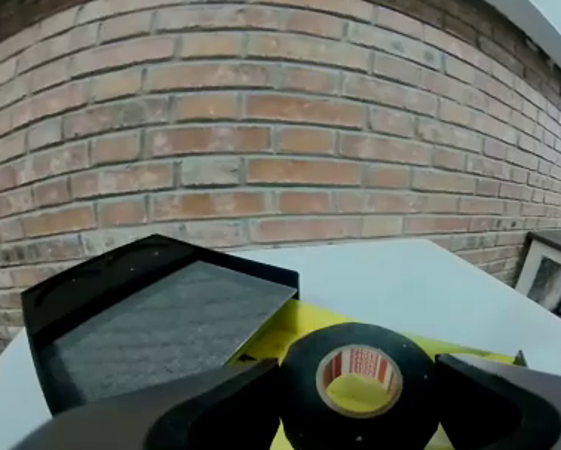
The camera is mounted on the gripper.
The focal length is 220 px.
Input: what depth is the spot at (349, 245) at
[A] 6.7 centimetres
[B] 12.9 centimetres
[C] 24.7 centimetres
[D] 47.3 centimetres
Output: [D] 47.3 centimetres
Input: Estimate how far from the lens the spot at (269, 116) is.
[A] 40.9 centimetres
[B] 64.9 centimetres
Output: [A] 40.9 centimetres
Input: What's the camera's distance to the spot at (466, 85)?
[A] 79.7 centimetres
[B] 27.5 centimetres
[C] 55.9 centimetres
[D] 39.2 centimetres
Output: [D] 39.2 centimetres
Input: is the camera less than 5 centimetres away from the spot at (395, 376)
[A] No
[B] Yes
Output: [A] No
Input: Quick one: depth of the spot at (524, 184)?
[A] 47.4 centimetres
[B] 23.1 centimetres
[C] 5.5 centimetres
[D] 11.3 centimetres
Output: [A] 47.4 centimetres
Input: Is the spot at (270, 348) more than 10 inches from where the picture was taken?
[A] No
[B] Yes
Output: [A] No
